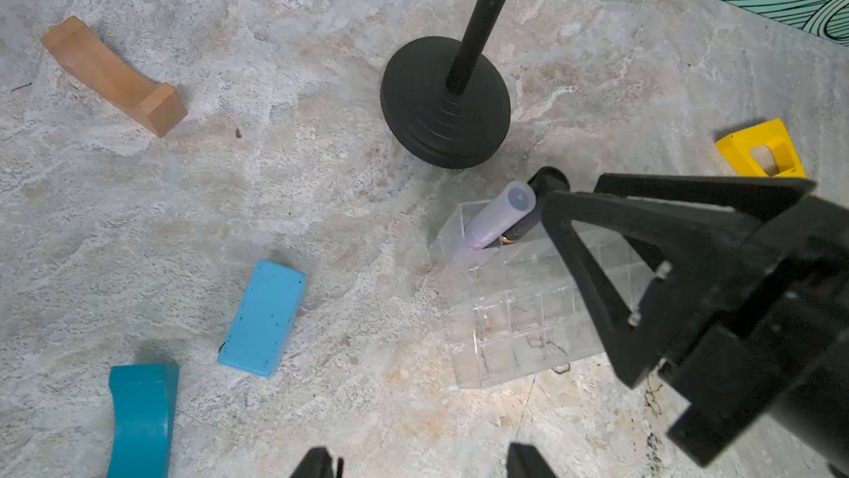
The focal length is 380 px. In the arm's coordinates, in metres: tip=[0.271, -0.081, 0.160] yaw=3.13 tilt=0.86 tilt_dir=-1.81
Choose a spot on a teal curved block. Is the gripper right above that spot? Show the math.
Teal curved block: at (136, 453)
Spot straight below the gripper: (358, 426)
Offset right in the image ≈ -0.115 m
Offset up in the image ≈ -0.009 m
Image right, in the arm's axes = (cos(yaw), sin(yaw)) = (cos(3.13), sin(3.13)) = (-1.000, 0.012)
Image up, in the arm's axes = (-sin(yaw), cos(yaw)) = (-0.012, -1.000)
Move = offset right * image right + offset up * image up = -0.115 * (-1.000, 0.012) + (-0.009) * (-0.012, -1.000) = (0.115, 0.008) m
Target = tip + move = (0.271, -0.081) + (0.115, 0.008) = (0.386, -0.073) m
Length of the move = sqrt(0.115^2 + 0.008^2) = 0.115 m
Lined up (within 0.02 m)? 0.115 >= 0.02, so no
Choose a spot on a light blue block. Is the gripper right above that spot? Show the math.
Light blue block: at (263, 317)
Spot straight below the gripper: (358, 426)
Offset right in the image ≈ -0.059 m
Offset up in the image ≈ 0.055 m
Image right, in the arm's axes = (cos(yaw), sin(yaw)) = (cos(3.13), sin(3.13)) = (-1.000, 0.012)
Image up, in the arm's axes = (-sin(yaw), cos(yaw)) = (-0.012, -1.000)
Move = offset right * image right + offset up * image up = -0.059 * (-1.000, 0.012) + 0.055 * (-0.012, -1.000) = (0.058, -0.056) m
Target = tip + move = (0.271, -0.081) + (0.058, -0.056) = (0.329, -0.137) m
Length of the move = sqrt(0.058^2 + (-0.056)^2) = 0.081 m
Lined up (within 0.02 m)? 0.081 >= 0.02, so no
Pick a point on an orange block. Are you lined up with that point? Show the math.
Orange block: at (113, 78)
Spot straight below the gripper: (358, 426)
Offset right in the image ≈ -0.169 m
Offset up in the image ≈ 0.197 m
Image right, in the arm's axes = (cos(yaw), sin(yaw)) = (cos(3.13), sin(3.13)) = (-1.000, 0.012)
Image up, in the arm's axes = (-sin(yaw), cos(yaw)) = (-0.012, -1.000)
Move = offset right * image right + offset up * image up = -0.169 * (-1.000, 0.012) + 0.197 * (-0.012, -1.000) = (0.167, -0.199) m
Target = tip + move = (0.271, -0.081) + (0.167, -0.199) = (0.438, -0.280) m
Length of the move = sqrt(0.167^2 + (-0.199)^2) = 0.260 m
Lined up (within 0.02 m)? 0.260 >= 0.02, so no
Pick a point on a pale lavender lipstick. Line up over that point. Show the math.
Pale lavender lipstick: at (499, 216)
Spot straight below the gripper: (358, 426)
Offset right in the image ≈ 0.064 m
Offset up in the image ≈ 0.104 m
Image right, in the arm's axes = (cos(yaw), sin(yaw)) = (cos(3.13), sin(3.13)) = (-1.000, 0.012)
Image up, in the arm's axes = (-sin(yaw), cos(yaw)) = (-0.012, -1.000)
Move = offset right * image right + offset up * image up = 0.064 * (-1.000, 0.012) + 0.104 * (-0.012, -1.000) = (-0.065, -0.103) m
Target = tip + move = (0.271, -0.081) + (-0.065, -0.103) = (0.206, -0.184) m
Length of the move = sqrt((-0.065)^2 + (-0.103)^2) = 0.122 m
Lined up to begin with (within 0.02 m)? 0.122 >= 0.02, so no
